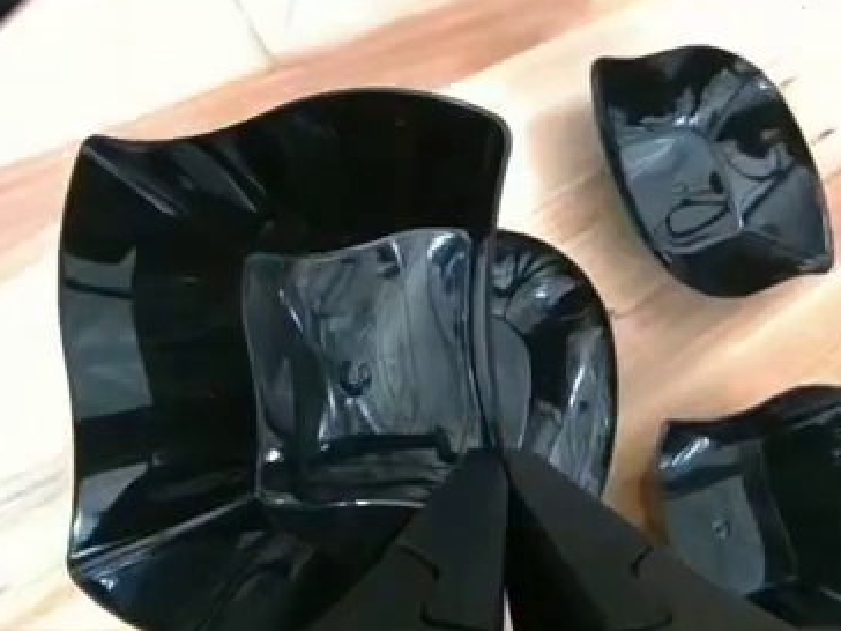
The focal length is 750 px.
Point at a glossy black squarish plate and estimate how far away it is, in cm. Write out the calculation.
Location: (712, 167)
Edges: (679, 50), (750, 292)
Span in pixels = sqrt((750 - 679)^2 + (292 - 50)^2) = 252 px
True span: about 8.8 cm
Depth = focal length * true span / span in pixels = 750 * 8.8 / 252 = 26.2 cm
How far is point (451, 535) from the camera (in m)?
0.076
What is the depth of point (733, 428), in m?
0.270
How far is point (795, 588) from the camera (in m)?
0.273
